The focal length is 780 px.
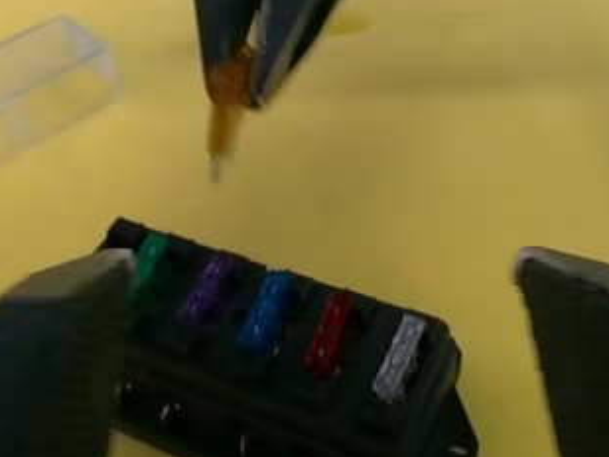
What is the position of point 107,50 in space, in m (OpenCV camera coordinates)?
(-0.074, -0.067, 0.287)

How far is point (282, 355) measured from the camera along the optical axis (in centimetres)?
16.7

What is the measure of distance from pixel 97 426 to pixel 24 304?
1.4cm

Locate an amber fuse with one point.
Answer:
(221, 117)

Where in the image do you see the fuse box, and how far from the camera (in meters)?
[282,383], 0.163 meters

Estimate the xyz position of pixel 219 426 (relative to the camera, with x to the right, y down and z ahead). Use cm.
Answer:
(-1.9, 4.4, 17.3)

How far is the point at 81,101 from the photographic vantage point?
0.27m

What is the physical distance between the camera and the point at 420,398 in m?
0.16

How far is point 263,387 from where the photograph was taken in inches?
6.42

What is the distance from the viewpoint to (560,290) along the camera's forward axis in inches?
3.44

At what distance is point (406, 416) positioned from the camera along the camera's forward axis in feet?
0.51

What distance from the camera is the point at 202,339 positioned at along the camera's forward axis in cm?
16.8

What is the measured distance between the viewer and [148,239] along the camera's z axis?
7.28 inches

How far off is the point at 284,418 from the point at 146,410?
3.8 cm

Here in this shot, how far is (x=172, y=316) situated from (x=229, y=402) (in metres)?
0.02
